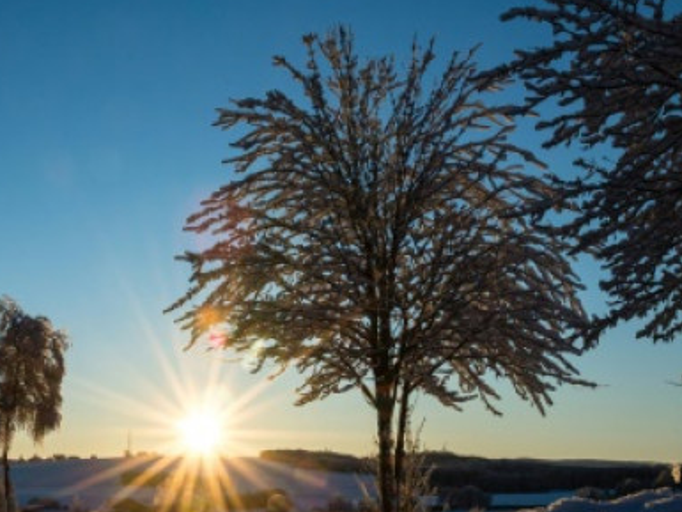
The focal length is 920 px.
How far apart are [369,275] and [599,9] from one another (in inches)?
178

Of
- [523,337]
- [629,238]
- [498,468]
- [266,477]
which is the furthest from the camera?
[266,477]

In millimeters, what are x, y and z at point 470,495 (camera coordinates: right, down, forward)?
(4097, 7785, 30473)

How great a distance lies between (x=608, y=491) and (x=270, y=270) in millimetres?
17895

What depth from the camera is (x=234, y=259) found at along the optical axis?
12.9 metres

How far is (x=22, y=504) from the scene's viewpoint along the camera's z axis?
37405mm

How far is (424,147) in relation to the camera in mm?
13240

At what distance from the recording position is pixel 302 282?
1263 cm

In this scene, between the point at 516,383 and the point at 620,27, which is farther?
the point at 516,383

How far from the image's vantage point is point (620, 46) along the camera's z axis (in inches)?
392

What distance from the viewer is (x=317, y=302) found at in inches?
497

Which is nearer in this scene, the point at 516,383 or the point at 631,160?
the point at 631,160

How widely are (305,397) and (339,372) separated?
597mm

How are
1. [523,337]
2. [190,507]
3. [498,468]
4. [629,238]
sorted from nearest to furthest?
1. [629,238]
2. [523,337]
3. [190,507]
4. [498,468]

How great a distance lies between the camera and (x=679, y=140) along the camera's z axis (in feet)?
31.8

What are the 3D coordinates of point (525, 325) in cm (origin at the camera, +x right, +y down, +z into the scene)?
(232, 90, 1227)

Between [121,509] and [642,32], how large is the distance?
28.2m

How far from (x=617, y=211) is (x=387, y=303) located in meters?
3.69

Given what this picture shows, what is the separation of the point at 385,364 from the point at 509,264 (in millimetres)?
2094

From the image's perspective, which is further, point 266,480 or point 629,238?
point 266,480

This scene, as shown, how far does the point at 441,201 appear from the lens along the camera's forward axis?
13180 mm

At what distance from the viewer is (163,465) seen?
56187mm

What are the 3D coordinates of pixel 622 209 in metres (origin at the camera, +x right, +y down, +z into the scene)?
(2.81, -0.45, 9.86)
